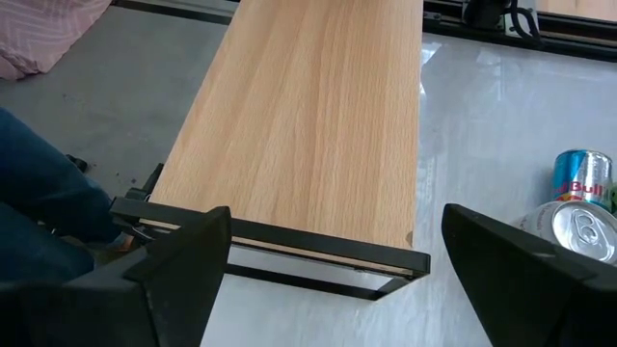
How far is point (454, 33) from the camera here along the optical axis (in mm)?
520

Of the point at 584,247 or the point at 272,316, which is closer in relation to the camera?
the point at 584,247

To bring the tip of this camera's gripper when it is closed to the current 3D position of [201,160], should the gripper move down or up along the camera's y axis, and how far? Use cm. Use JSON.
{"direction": "up", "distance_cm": 2.9}

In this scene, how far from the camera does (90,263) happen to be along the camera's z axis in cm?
96.3

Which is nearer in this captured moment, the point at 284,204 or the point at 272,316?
the point at 284,204

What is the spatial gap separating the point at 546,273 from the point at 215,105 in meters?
0.263

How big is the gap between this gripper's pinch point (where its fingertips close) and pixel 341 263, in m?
0.102

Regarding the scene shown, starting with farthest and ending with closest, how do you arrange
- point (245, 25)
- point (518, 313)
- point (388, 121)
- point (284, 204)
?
point (245, 25) > point (388, 121) > point (284, 204) > point (518, 313)

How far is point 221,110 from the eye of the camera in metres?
0.275

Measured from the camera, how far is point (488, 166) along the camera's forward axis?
414mm

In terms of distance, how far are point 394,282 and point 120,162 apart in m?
1.420

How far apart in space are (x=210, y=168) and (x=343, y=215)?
0.364ft

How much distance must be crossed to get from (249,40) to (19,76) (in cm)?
191.6

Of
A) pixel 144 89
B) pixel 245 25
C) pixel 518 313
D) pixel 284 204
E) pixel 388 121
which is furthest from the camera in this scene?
pixel 144 89

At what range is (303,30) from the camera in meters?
0.323

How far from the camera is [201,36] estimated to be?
1692 mm

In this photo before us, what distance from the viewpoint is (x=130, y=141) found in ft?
4.580

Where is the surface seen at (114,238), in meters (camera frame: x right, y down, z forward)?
(-0.649, 0.217, 1.038)

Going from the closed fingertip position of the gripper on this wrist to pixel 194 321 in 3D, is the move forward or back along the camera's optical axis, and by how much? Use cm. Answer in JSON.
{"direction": "back", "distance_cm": 3.1}

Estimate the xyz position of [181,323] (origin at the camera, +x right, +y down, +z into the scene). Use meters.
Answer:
(-0.029, 0.035, 0.072)

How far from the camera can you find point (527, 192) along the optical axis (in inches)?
15.60

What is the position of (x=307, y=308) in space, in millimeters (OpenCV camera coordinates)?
(-1, 148, 340)

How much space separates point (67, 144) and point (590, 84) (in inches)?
69.86

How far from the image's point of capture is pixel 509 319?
7.9cm

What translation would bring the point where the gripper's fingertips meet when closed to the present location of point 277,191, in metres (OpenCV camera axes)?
(-0.034, -0.005, 0.131)

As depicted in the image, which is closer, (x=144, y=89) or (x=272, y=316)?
(x=272, y=316)

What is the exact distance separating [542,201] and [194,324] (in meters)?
0.448
